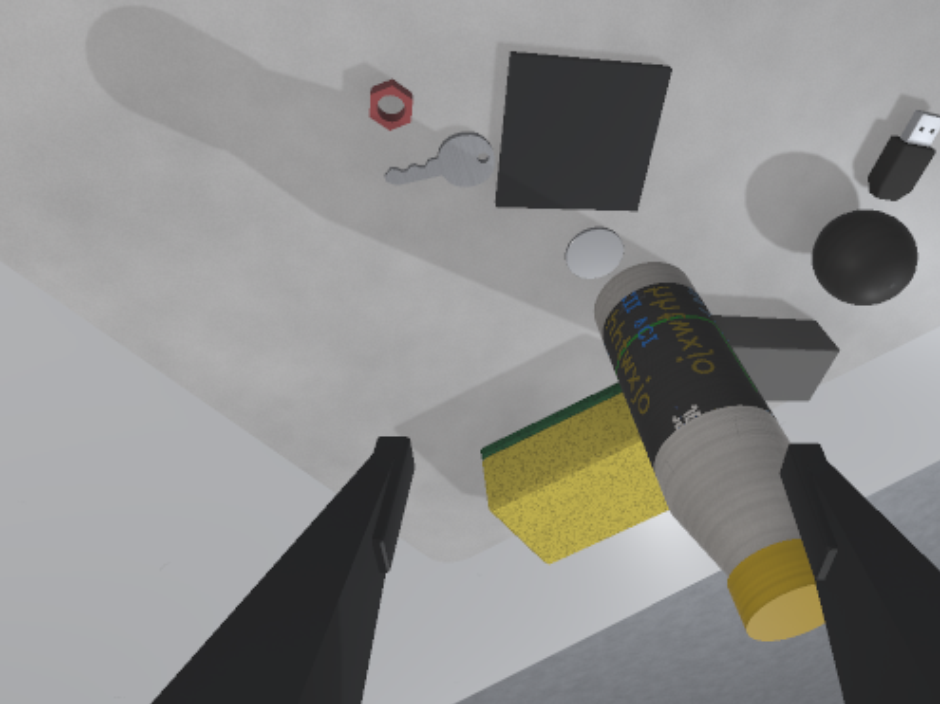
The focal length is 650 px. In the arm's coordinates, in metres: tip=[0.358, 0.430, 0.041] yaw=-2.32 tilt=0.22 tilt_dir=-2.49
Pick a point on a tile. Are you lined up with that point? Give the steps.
Tile: at (578, 131)
Spot straight below the gripper: (521, 213)
Offset right in the image ≈ 0.020 m
Offset up in the image ≈ 0.033 m
Image right, in the arm's axes = (cos(yaw), sin(yaw)) = (cos(-2.32), sin(-2.32)) = (-0.681, -0.732)
Image up, in the arm's axes = (-sin(yaw), cos(yaw)) = (0.732, -0.681)
Move = offset right * image right + offset up * image up = 0.020 * (-0.681, -0.732) + 0.033 * (0.732, -0.681) = (0.011, -0.037) m
Target = tip + move = (0.358, 0.430) + (0.011, -0.037) = (0.369, 0.393) m
Distance to move = sqrt(0.011^2 + (-0.037)^2) = 0.039 m
Lined up (within 0.02 m)? 0.039 >= 0.02, so no
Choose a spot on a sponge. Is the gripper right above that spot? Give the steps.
Sponge: at (572, 477)
Spot straight below the gripper: (521, 213)
Offset right in the image ≈ 0.014 m
Offset up in the image ≈ -0.117 m
Image right, in the arm's axes = (cos(yaw), sin(yaw)) = (cos(-2.32), sin(-2.32)) = (-0.681, -0.732)
Image up, in the arm's axes = (-sin(yaw), cos(yaw)) = (0.732, -0.681)
Move = offset right * image right + offset up * image up = 0.014 * (-0.681, -0.732) + (-0.117) * (0.732, -0.681) = (-0.095, 0.069) m
Target = tip + move = (0.358, 0.430) + (-0.095, 0.069) = (0.263, 0.499) m
Distance to move = sqrt((-0.095)^2 + 0.069^2) = 0.117 m
Lined up (within 0.02 m)? 0.117 >= 0.02, so no
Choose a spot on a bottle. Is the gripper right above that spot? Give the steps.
Bottle: at (709, 444)
Spot straight below the gripper: (521, 213)
Offset right in the image ≈ 0.042 m
Offset up in the image ≈ -0.032 m
Image right, in the arm's axes = (cos(yaw), sin(yaw)) = (cos(-2.32), sin(-2.32)) = (-0.681, -0.732)
Image up, in the arm's axes = (-sin(yaw), cos(yaw)) = (0.732, -0.681)
Move = offset right * image right + offset up * image up = 0.042 * (-0.681, -0.732) + (-0.032) * (0.732, -0.681) = (-0.052, -0.009) m
Target = tip + move = (0.358, 0.430) + (-0.052, -0.009) = (0.306, 0.421) m
Distance to move = sqrt((-0.052)^2 + (-0.009)^2) = 0.053 m
Lined up (within 0.02 m)? 0.053 >= 0.02, so no
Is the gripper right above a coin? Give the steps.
Coin: at (595, 253)
Spot straight below the gripper: (521, 213)
Offset right in the image ≈ 0.029 m
Offset up in the image ≈ -0.021 m
Image right, in the arm's axes = (cos(yaw), sin(yaw)) = (cos(-2.32), sin(-2.32)) = (-0.681, -0.732)
Image up, in the arm's axes = (-sin(yaw), cos(yaw)) = (0.732, -0.681)
Move = offset right * image right + offset up * image up = 0.029 * (-0.681, -0.732) + (-0.021) * (0.732, -0.681) = (-0.035, -0.007) m
Target = tip + move = (0.358, 0.430) + (-0.035, -0.007) = (0.323, 0.423) m
Distance to move = sqrt((-0.035)^2 + (-0.007)^2) = 0.036 m
Lined up (within 0.02 m)? 0.036 >= 0.02, so no
